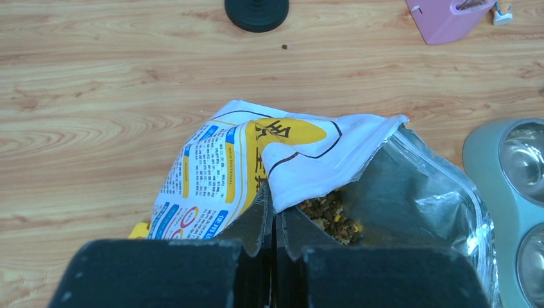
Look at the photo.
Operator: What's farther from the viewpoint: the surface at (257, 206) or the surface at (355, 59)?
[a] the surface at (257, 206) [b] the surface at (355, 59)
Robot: b
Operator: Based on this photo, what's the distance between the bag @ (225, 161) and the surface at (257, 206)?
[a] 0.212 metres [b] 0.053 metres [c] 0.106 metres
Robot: b
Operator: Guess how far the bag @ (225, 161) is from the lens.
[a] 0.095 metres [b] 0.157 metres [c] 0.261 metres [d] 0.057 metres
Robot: b
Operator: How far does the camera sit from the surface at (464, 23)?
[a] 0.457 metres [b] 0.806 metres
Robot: a
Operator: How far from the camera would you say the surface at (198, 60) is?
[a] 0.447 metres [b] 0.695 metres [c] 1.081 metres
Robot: a
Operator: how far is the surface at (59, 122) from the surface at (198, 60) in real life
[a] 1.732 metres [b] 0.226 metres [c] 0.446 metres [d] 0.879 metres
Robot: b
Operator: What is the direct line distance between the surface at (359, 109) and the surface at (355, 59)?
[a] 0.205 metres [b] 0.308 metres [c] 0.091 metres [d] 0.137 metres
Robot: c
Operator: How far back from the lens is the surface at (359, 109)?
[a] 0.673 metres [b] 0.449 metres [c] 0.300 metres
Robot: b
